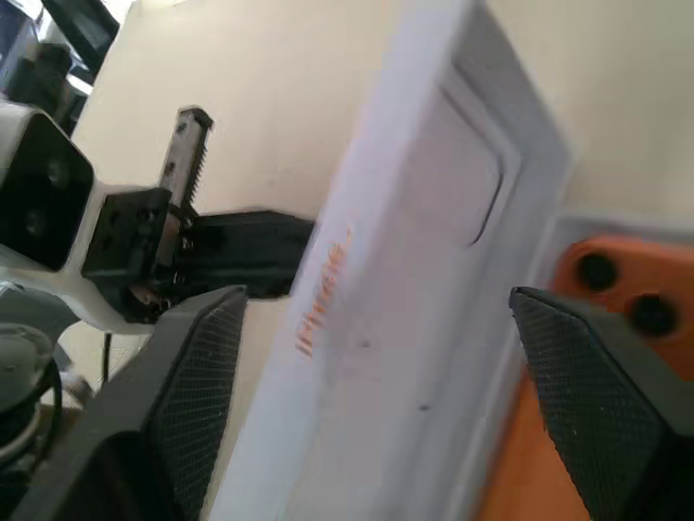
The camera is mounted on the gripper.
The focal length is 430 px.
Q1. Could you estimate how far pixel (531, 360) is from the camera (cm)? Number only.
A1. 9.8

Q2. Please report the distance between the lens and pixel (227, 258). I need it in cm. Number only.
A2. 16.1

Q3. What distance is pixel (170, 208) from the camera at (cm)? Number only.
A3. 15.8

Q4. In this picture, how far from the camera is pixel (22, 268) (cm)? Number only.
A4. 14.6

